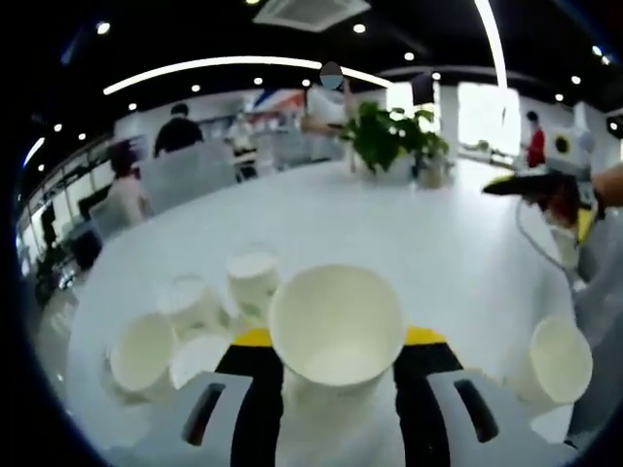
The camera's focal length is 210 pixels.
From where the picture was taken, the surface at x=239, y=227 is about 0.454 m away.
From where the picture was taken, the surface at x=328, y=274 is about 0.121 m away.
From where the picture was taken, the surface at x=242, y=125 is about 3.383 m away.
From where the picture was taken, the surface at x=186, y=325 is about 0.115 m away.
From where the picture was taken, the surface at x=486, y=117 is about 3.114 m away.
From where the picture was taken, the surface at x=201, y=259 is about 0.340 m away.
